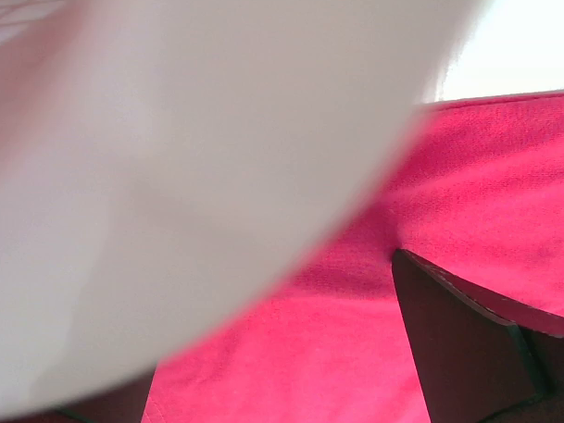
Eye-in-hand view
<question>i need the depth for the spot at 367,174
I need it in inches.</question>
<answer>5 inches, roughly.</answer>
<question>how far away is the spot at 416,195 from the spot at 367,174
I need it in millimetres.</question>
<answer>Close to 21 millimetres.</answer>
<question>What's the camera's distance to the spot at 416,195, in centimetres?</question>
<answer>It's roughly 14 centimetres from the lens.</answer>
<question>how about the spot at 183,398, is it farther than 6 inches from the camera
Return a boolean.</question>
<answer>True</answer>
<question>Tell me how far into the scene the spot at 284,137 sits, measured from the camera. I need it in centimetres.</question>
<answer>About 13 centimetres.</answer>
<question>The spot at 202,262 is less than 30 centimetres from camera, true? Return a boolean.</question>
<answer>True</answer>
